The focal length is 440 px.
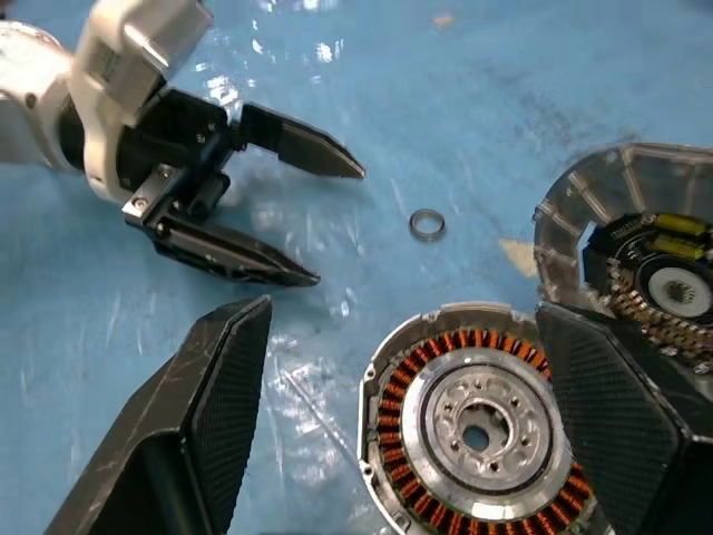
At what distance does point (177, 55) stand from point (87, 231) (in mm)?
153

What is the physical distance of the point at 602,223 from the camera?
0.142 metres

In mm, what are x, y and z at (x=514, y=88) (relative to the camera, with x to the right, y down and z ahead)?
(120, -135, 324)

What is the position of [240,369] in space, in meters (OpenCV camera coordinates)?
(-0.020, 0.018, 0.079)

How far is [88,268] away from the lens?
25.1 cm

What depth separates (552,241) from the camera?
15.8 cm

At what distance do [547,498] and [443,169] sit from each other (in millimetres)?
193

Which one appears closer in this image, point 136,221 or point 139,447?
point 139,447

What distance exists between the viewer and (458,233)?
0.250 meters

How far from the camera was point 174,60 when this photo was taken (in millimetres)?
162

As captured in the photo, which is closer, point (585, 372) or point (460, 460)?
point (585, 372)

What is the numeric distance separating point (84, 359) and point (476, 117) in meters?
0.283

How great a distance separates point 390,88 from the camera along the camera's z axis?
1.099ft

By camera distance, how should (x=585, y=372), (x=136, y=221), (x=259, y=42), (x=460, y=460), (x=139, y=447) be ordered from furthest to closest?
(x=259, y=42) > (x=136, y=221) > (x=460, y=460) > (x=585, y=372) > (x=139, y=447)

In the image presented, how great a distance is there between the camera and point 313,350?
0.213 metres

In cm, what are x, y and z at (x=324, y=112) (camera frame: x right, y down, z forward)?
(-2.0, -11.7, 32.4)

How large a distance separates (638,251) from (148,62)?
7.12 inches

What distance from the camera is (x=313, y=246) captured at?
0.250 meters

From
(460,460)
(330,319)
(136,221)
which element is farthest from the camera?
(330,319)

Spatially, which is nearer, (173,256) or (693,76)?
(173,256)

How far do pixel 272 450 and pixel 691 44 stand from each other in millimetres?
418

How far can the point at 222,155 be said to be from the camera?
232 mm

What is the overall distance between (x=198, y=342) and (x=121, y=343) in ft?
0.573
